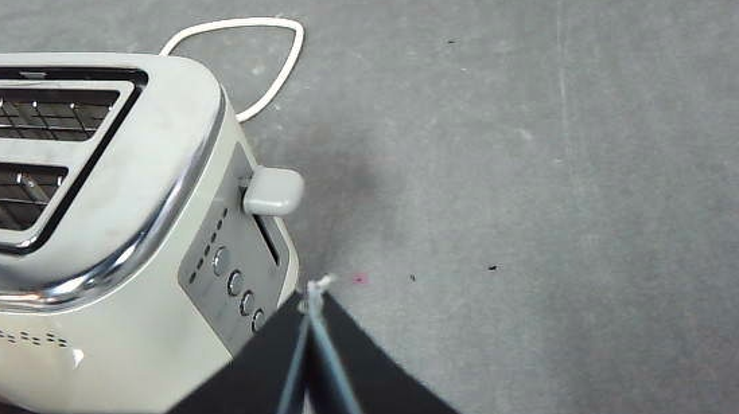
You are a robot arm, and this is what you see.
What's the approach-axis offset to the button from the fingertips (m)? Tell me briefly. Around 0.15 metres forward.
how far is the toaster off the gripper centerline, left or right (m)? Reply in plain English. 0.11 metres to the left to line up with the toaster.
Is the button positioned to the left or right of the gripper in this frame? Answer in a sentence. That's left.
